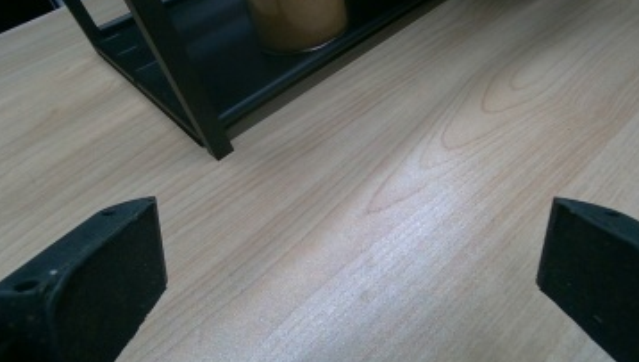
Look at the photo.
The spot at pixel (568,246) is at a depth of 0.07m.
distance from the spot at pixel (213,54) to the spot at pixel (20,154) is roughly 0.11m
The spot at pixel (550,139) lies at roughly 0.14m from the camera.
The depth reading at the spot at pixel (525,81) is 0.17m.
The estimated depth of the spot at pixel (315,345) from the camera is 0.10m.
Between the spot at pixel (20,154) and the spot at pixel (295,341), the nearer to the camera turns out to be the spot at pixel (295,341).
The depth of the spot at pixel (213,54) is 0.22m.
